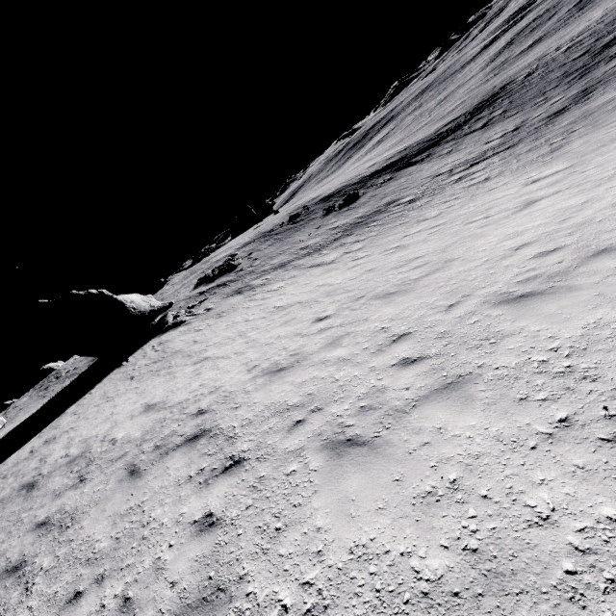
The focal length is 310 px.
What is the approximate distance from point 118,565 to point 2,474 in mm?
12282

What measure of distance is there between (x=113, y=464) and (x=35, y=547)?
79.1 inches

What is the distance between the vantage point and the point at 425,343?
6004 millimetres

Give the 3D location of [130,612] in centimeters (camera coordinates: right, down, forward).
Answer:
(-229, 392, 396)

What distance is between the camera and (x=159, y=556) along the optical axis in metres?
4.55

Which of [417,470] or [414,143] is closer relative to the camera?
[417,470]

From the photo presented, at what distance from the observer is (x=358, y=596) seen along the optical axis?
9.23 ft

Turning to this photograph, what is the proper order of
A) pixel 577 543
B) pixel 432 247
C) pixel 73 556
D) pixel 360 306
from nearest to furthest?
pixel 577 543
pixel 73 556
pixel 360 306
pixel 432 247

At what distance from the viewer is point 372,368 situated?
6.19 meters

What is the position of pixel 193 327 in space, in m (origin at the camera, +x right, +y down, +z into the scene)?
(-7.06, 1.22, 19.06)

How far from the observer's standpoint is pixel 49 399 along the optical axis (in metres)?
21.3

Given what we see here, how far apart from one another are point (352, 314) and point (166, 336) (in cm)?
1504

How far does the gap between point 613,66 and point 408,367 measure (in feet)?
96.4

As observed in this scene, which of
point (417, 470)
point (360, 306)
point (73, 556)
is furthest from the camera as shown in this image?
point (360, 306)

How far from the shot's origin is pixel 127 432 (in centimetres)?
981

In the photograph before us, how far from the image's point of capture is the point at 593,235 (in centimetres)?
645

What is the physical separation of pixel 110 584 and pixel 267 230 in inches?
1574

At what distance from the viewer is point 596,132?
47.0ft

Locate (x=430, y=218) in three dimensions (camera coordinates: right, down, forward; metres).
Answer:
(6.69, -4.86, 16.80)

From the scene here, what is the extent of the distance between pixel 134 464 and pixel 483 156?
27.5 metres

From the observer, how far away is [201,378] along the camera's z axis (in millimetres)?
11016

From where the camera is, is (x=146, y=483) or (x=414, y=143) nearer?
(x=146, y=483)

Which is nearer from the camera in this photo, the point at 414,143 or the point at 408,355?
the point at 408,355
